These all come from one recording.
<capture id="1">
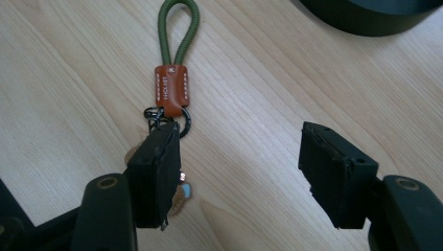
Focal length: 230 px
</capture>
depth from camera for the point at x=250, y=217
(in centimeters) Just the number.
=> 16.8
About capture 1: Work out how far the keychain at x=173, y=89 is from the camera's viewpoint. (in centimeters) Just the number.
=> 17.1
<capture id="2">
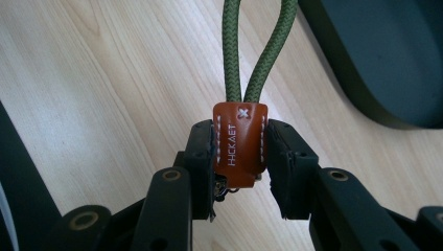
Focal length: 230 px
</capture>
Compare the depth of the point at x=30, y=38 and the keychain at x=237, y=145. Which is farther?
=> point at x=30, y=38
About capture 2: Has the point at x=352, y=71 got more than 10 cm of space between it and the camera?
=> yes
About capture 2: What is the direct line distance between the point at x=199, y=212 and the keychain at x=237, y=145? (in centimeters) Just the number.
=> 3.2
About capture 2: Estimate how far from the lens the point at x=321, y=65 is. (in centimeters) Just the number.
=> 21.9
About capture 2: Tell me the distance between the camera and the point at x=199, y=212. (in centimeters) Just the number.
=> 7.5
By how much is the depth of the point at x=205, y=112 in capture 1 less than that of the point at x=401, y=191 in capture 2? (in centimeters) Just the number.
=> 3.6
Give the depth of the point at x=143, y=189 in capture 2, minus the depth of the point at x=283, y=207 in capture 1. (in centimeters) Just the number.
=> 3.0
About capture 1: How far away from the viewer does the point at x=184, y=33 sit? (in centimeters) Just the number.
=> 19.3
